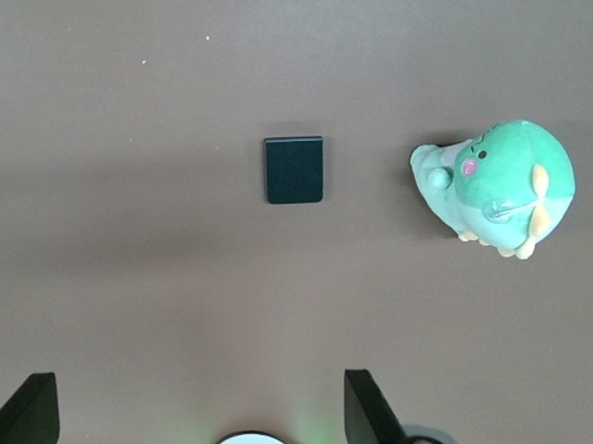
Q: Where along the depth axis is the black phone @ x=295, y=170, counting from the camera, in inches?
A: 24.1
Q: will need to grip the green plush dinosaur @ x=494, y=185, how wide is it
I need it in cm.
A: 16.0
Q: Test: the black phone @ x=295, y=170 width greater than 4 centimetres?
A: Yes
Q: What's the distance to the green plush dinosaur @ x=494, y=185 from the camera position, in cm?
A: 44.9
